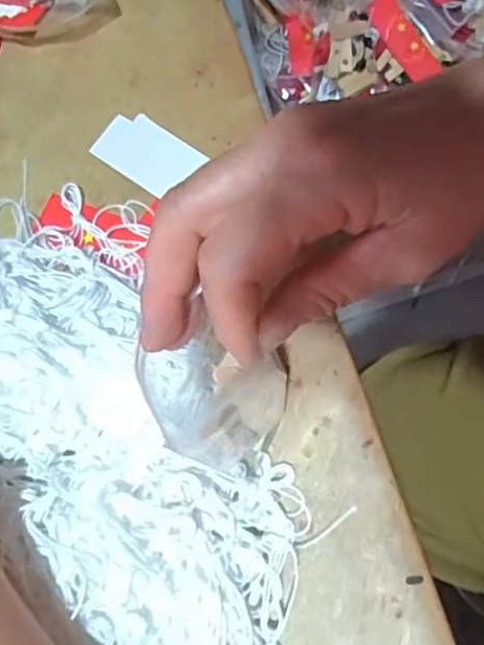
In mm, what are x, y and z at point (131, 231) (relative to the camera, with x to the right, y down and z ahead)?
(-62, -53, 349)

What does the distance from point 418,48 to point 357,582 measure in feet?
1.365

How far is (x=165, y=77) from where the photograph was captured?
369mm

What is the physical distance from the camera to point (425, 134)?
0.604 feet

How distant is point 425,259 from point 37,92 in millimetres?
293

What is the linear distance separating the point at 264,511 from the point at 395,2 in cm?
42.3

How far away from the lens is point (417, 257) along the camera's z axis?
7.65 inches

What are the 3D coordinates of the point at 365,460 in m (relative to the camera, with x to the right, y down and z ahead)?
(0.059, 0.063, 0.308)

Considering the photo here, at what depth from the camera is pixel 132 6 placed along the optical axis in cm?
38.0

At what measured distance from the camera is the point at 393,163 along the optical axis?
0.177 metres

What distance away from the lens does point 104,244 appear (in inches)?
13.73

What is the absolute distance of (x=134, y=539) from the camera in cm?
28.5

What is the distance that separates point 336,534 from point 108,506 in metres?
0.105

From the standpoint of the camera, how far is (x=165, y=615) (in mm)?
282

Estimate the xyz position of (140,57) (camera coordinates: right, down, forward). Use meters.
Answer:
(-0.064, -0.168, 0.373)

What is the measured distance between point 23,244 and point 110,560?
6.61 inches

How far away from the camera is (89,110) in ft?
1.226

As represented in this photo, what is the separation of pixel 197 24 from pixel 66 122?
102 mm
